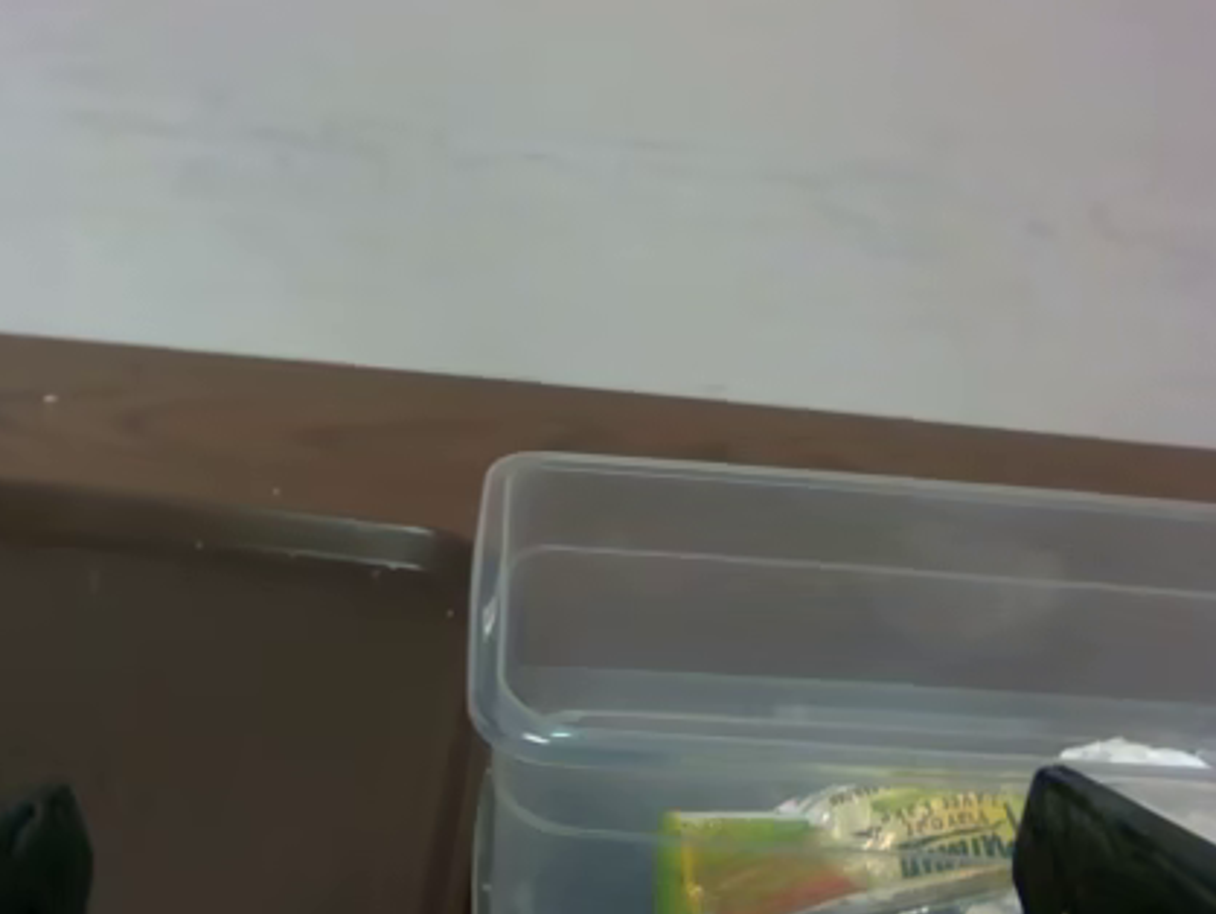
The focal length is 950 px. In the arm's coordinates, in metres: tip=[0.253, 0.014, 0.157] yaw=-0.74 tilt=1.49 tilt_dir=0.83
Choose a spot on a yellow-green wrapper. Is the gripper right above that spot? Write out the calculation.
Yellow-green wrapper: pixel (862, 868)
Where the gripper would land: below the picture
Error right in the picture ≈ 0.102 m
Error up in the picture ≈ 0.120 m
Picture right, in the arm's axes = (cos(yaw), sin(yaw)) = (cos(-0.74), sin(-0.74)) = (0.738, -0.674)
Picture up, in the arm's axes = (-sin(yaw), cos(yaw)) = (0.674, 0.738)
Move = error right * picture right + error up * picture up = 0.102 * (0.738, -0.674) + 0.120 * (0.674, 0.738) = (0.156, 0.020) m
Target = tip + move = (0.253, 0.014) + (0.156, 0.020) = (0.409, 0.034) m
Length of the move = sqrt(0.156^2 + 0.020^2) = 0.157 m
Lined up (within 0.02 m)? 0.157 >= 0.02, so no
